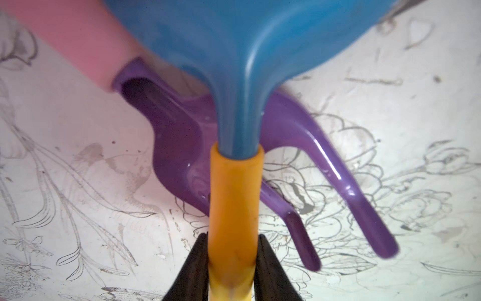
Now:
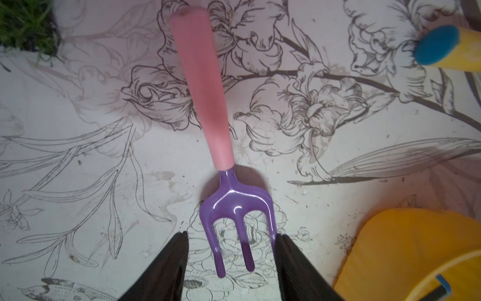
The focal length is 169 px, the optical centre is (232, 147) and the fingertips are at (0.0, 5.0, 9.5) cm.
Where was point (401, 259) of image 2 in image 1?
out of view
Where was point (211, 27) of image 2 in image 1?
out of view
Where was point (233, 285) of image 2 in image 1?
[307, 274]
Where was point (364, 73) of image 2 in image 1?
out of view
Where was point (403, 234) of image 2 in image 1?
out of view
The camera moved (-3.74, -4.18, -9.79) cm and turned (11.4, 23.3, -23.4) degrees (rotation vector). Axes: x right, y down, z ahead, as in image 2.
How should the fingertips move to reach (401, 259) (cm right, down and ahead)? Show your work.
In image 1: out of view, so can't triangulate
Estimated depth ≈ 14.3 cm
Right of the camera ≈ 14.4 cm
Down from the camera ≈ 8.8 cm
Offset = (right, down, depth) - fingertips = (14.4, 8.8, 14.3) - (0.0, 5.0, 9.5) = (14.4, 3.8, 4.8) cm
Would the fingertips close on that exact spot? no
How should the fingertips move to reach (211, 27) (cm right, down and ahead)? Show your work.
In image 1: out of view, so can't triangulate
Estimated depth ≈ 10.8 cm
Right of the camera ≈ -1.4 cm
Down from the camera ≈ -7.2 cm
Offset = (right, down, depth) - fingertips = (-1.4, -7.2, 10.8) - (0.0, 5.0, 9.5) = (-1.4, -12.2, 1.3) cm
Would the fingertips close on that exact spot? no
